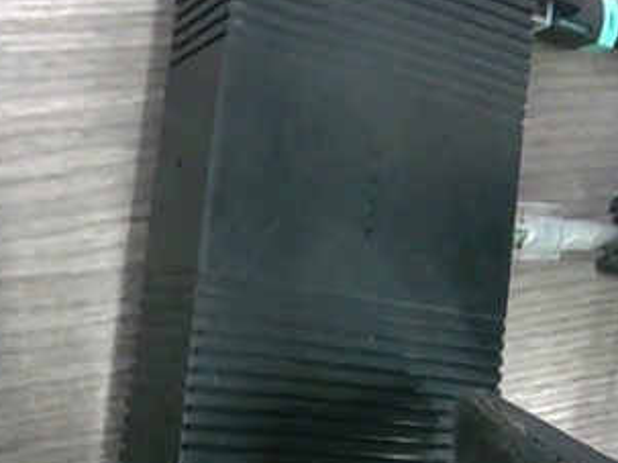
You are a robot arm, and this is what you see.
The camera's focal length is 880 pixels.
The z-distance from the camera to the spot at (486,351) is 169 millimetres.
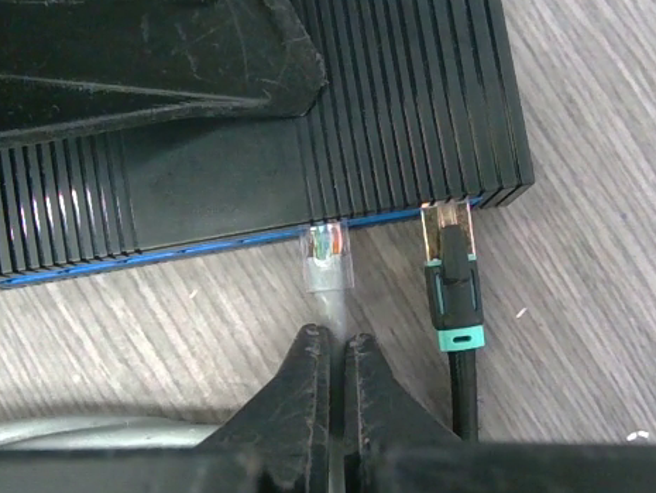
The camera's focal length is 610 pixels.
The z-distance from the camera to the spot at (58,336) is 161 millimetres.
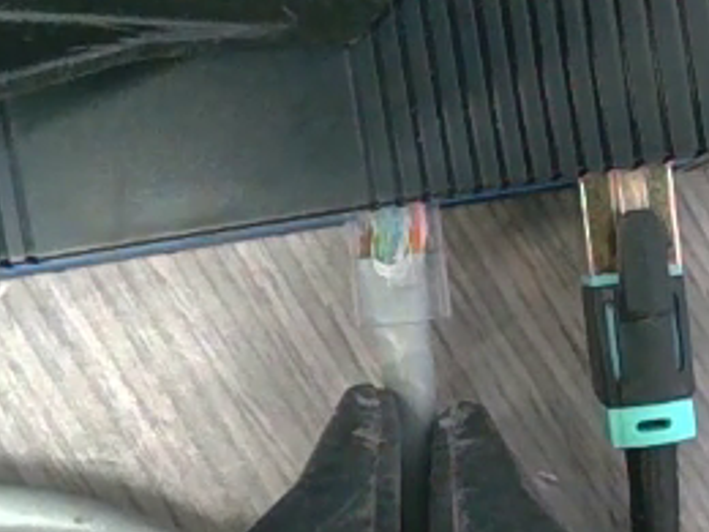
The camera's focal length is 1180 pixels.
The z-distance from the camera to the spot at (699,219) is 159 millimetres.
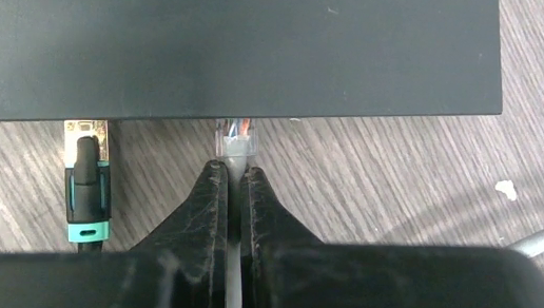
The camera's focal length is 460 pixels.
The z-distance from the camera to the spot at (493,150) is 184 millimetres.
